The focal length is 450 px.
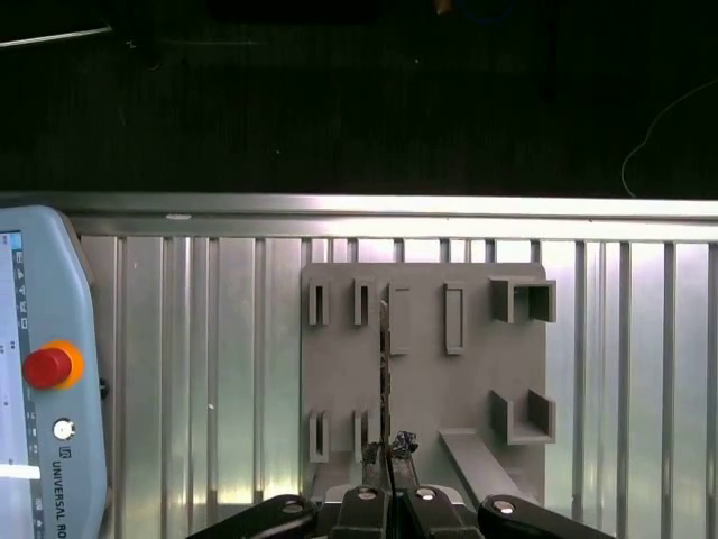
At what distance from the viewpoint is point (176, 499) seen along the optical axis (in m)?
0.380

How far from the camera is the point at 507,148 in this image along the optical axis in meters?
1.187

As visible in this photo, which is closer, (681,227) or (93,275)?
(93,275)

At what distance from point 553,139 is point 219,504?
1.181m

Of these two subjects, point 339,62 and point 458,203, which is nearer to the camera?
point 458,203

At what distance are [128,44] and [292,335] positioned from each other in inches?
45.30

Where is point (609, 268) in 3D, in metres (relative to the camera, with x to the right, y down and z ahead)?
(0.221, -0.006, 0.387)

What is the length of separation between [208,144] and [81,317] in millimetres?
935

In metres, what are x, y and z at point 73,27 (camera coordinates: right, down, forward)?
(-0.749, -0.654, 1.160)

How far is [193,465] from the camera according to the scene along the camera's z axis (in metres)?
0.380

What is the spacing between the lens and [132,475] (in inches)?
14.96

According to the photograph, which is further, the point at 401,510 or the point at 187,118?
the point at 187,118

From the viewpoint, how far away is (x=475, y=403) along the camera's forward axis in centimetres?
37.6

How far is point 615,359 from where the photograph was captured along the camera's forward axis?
1.267ft

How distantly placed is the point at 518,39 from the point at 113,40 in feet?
3.569

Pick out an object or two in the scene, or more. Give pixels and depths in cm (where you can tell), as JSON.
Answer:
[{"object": "grey moulded fixture", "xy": [426, 382], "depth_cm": 37.6}, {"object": "slatted metal table", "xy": [628, 371], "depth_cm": 38.6}, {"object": "ram", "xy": [384, 371]}, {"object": "teach pendant", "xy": [45, 382], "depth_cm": 31.8}]

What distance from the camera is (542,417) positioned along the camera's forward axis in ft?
1.155

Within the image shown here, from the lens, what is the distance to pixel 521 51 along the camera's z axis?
3.915 feet
